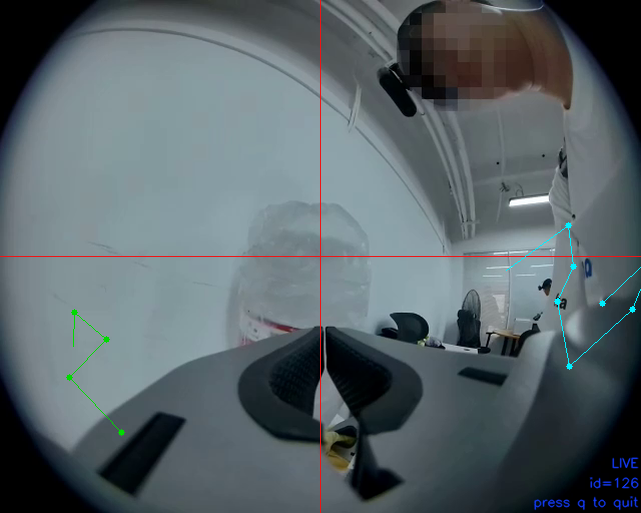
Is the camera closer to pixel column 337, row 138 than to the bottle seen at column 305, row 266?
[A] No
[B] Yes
A

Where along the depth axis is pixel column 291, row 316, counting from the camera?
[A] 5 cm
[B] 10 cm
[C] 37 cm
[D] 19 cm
D

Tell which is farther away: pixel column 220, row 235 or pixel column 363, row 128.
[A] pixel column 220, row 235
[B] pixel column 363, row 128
B

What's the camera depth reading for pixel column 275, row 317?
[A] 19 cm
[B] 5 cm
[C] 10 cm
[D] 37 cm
A

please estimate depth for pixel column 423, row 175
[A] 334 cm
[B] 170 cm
B

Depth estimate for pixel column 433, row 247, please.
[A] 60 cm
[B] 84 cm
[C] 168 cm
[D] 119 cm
C

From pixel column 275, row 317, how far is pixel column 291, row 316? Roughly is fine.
2 cm

